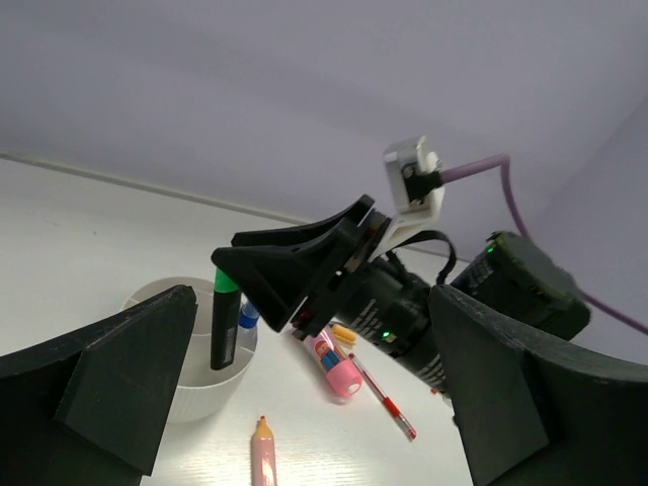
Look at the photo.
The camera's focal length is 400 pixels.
* **the green marker at [226, 304] distance along gripper axis (inches):** 3.2
* **lateral correction for the cap at [345, 379]:** right
* **the green marker at [226, 304] side-to-side offset (inches; count right as positive):** -2.9
* **left/right shift for the pink marker at [264, 468] (inches; use signs: + is right):** -2.4
